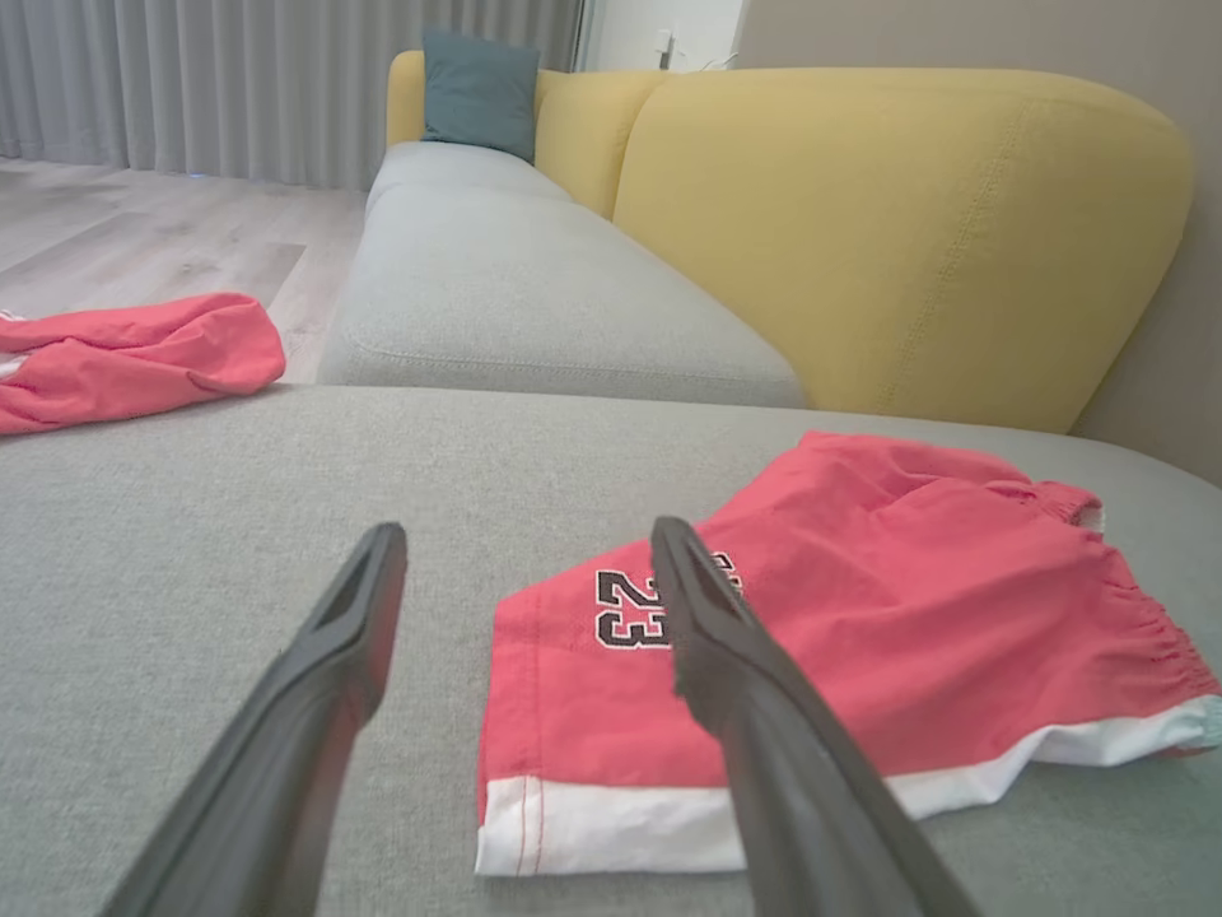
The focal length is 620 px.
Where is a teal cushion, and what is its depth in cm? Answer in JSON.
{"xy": [477, 71], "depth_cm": 242.9}
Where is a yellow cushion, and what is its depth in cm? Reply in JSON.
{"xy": [924, 214], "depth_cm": 62.4}
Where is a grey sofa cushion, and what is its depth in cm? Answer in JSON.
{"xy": [1, 628], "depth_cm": 23.2}
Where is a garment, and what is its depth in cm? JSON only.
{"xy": [929, 575], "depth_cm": 27.6}
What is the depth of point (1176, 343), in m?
0.646
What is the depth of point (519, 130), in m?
2.507
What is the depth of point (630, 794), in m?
0.198
